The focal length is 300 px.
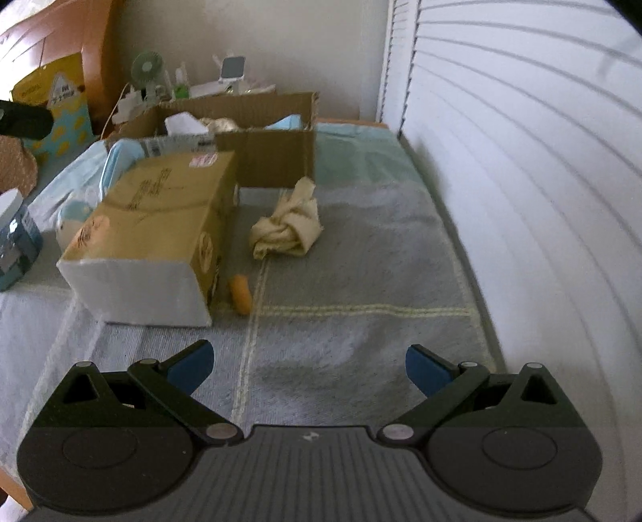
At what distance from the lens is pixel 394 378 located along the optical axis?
0.514 ft

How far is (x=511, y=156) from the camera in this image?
0.546 feet

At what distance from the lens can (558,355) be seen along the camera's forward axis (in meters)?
0.116

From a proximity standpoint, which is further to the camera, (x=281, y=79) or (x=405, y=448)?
(x=281, y=79)

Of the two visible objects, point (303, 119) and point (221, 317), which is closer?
point (221, 317)

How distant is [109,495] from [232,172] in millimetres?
231

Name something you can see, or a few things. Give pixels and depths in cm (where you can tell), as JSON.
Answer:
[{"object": "open cardboard box", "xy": [273, 156], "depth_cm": 25.7}, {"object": "closed yellow carton", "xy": [157, 216], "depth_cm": 15.7}, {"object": "knotted cream cloth", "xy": [290, 225], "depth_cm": 20.8}, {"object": "white lid", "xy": [8, 204]}]

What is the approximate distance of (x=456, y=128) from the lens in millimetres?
253

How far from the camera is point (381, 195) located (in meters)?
0.271

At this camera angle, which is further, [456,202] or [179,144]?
[456,202]

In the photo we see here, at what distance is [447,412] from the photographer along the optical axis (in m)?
0.063

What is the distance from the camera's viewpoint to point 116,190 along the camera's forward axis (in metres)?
0.181

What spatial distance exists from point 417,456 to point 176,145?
293mm

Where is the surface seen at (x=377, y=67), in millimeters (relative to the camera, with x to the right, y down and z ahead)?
(206, -648, 747)

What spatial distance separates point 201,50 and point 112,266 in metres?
0.974

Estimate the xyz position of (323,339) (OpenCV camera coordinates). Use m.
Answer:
(0.007, 0.037, 0.174)

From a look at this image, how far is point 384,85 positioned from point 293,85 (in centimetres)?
29.3

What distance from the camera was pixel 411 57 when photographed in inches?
14.27
